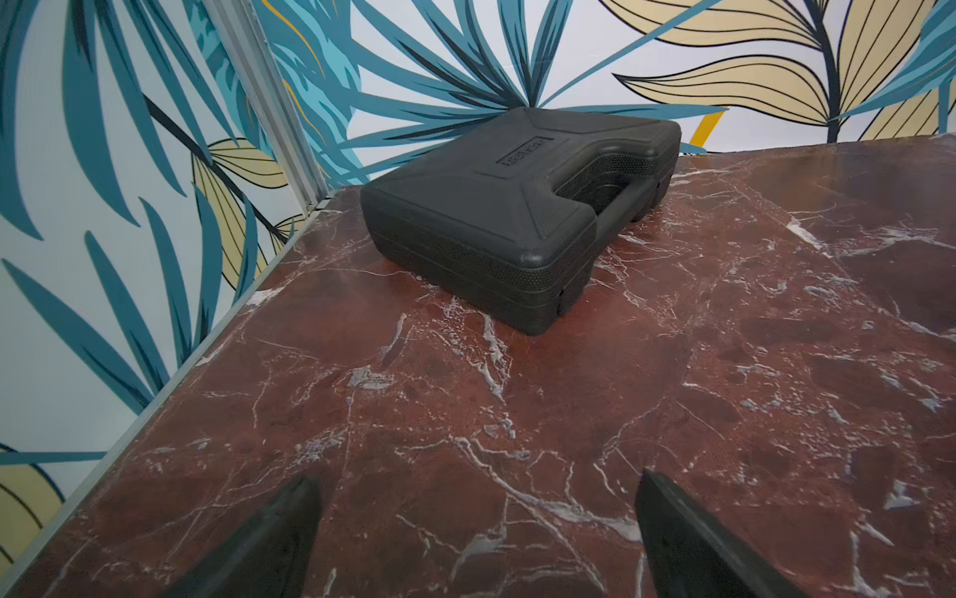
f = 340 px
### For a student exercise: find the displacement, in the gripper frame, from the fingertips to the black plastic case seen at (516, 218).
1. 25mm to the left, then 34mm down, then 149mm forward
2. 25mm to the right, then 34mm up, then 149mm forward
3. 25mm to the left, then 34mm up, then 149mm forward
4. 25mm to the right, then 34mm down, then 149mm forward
2.

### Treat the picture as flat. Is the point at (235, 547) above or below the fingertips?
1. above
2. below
2.

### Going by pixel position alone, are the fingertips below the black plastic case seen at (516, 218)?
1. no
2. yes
2.

